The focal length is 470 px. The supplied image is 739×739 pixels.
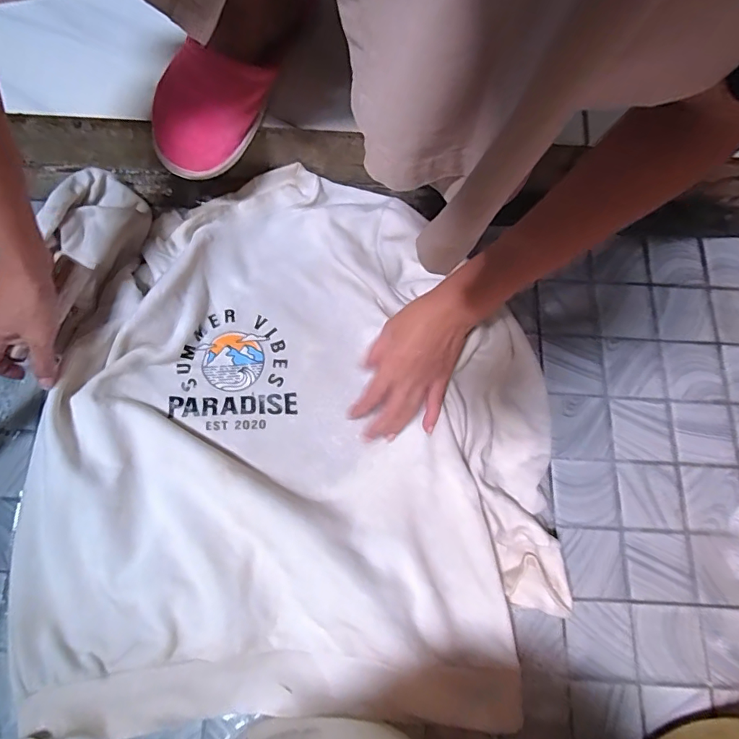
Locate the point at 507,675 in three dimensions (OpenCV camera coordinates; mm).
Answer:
(119, 272, 457)

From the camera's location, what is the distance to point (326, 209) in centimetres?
51.8

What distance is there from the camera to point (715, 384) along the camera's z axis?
21.96 inches

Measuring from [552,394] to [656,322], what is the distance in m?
0.156

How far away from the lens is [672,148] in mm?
333

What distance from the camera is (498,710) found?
451mm

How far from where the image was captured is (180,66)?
0.417 metres

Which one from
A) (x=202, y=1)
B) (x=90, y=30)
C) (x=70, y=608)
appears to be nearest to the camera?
(x=202, y=1)

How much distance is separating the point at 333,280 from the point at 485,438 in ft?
0.751

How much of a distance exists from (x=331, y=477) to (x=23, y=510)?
299mm

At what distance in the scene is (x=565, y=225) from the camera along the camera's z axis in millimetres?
386

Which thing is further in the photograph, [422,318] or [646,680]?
[646,680]

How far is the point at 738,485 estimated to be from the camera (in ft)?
1.763

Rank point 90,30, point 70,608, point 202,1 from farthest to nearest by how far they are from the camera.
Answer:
point 90,30
point 70,608
point 202,1

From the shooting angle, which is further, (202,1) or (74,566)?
(74,566)

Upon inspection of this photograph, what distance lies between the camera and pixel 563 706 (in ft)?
1.546

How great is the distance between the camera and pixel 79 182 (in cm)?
45.1

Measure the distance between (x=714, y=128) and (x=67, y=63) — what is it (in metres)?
0.621

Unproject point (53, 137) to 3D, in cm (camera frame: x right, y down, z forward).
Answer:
(-34.3, -25.2, 45.6)

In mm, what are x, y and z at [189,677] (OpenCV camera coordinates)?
(-164, 274, 425)

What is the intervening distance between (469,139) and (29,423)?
0.486 m

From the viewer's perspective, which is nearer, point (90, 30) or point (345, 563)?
point (345, 563)

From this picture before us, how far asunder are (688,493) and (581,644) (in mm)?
188
